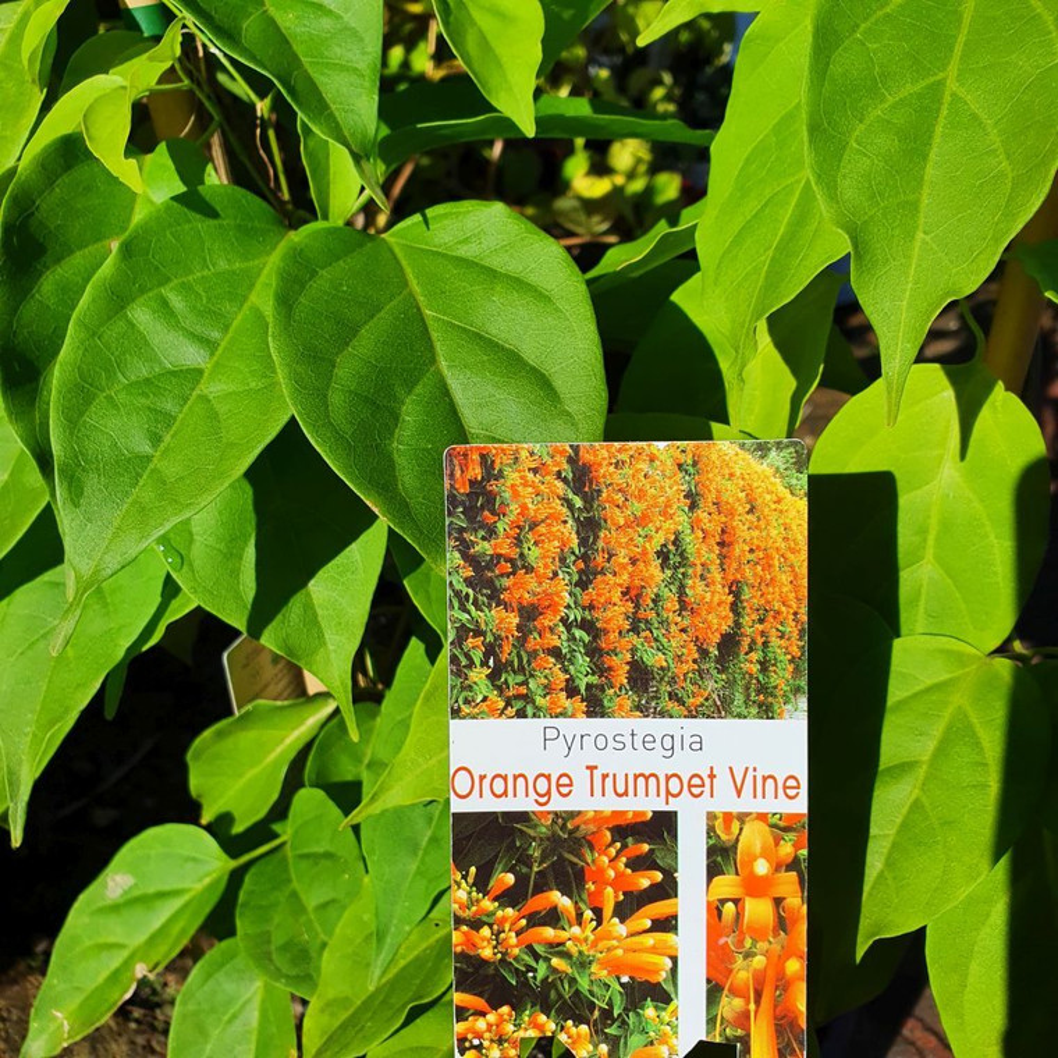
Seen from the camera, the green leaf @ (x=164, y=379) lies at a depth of three hundred twenty-eight millimetres.
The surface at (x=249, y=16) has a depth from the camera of three hundred eighteen millimetres.
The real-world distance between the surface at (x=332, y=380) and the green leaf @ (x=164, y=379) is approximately thirty-two millimetres.
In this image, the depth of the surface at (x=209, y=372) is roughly three hundred twenty-nine millimetres.
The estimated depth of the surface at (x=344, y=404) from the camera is three hundred nineteen millimetres.
